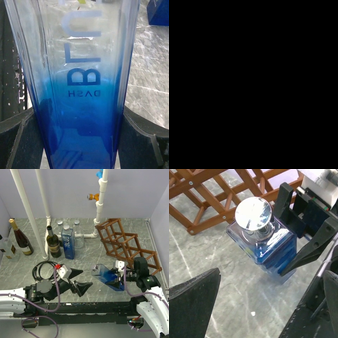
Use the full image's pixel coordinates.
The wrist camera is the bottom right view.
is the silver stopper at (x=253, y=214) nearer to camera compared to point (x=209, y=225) yes
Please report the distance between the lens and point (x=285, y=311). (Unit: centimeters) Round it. 41 centimeters
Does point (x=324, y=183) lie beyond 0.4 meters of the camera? no
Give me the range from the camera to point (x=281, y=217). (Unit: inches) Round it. 11 inches
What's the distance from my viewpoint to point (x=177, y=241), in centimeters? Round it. 49 centimeters
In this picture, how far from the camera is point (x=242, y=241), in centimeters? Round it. 20 centimeters
